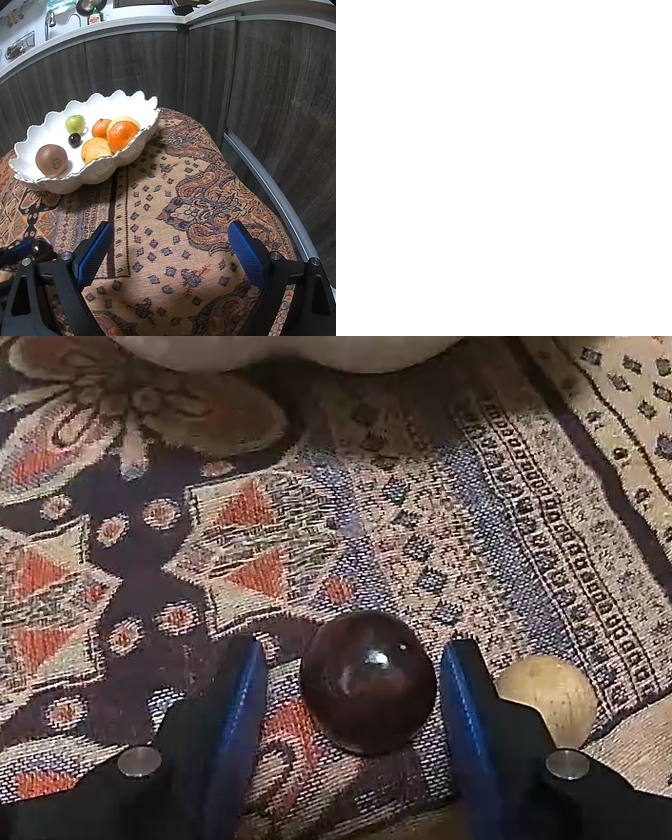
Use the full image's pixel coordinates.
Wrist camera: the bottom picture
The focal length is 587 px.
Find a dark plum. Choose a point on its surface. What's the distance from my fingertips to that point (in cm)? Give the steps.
Where the fingertips would meet: pixel (352, 659), depth ≈ 13.1 cm
Dark plum: pixel (368, 684), depth ≈ 10.6 cm
Ahead = object depth - fingertip depth = 10.6 - 13.1 = -2.5 cm
Right of the fingertips ≈ 0.3 cm
Down from the fingertips ≈ -0.2 cm
Distance = √(ahead² + right² + down²) = √((-2.5)² + 0.3² + (-0.2)²) = 2.5 cm
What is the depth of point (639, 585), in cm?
14.4
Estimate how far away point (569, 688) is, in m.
0.108
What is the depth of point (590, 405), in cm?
18.5
